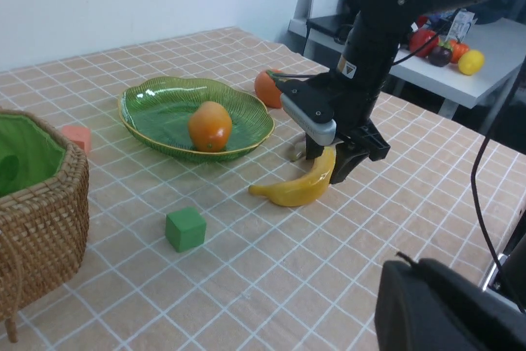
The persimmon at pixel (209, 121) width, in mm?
68

